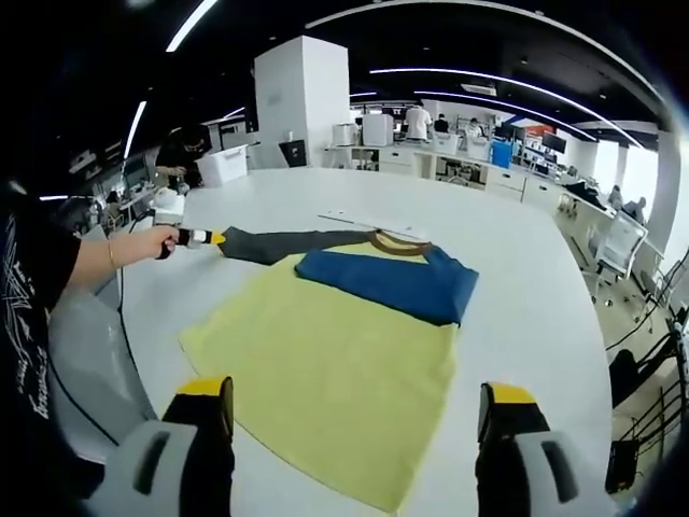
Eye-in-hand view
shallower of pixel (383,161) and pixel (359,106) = Pixel (383,161)
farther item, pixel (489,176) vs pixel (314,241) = Pixel (489,176)
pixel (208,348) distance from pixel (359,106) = 736 cm
